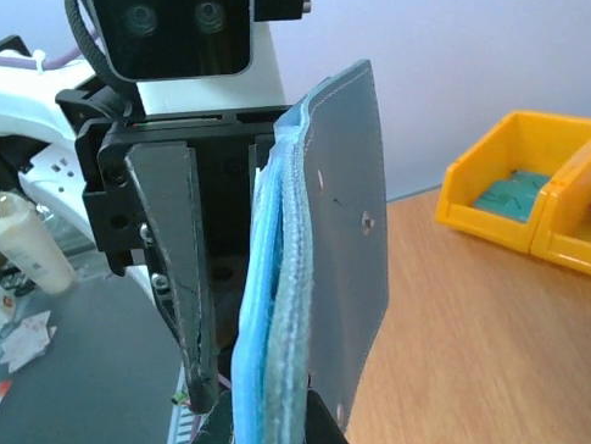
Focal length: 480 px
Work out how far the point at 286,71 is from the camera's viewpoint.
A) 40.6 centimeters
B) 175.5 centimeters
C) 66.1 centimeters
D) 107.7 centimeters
C)
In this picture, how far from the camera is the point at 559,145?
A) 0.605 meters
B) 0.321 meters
A)
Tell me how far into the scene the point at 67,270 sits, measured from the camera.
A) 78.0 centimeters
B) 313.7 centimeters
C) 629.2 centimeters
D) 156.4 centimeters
A)
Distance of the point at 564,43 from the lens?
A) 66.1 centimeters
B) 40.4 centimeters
A)
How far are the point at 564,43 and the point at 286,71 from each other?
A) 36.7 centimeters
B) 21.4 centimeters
A)
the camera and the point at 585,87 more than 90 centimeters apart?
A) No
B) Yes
A)
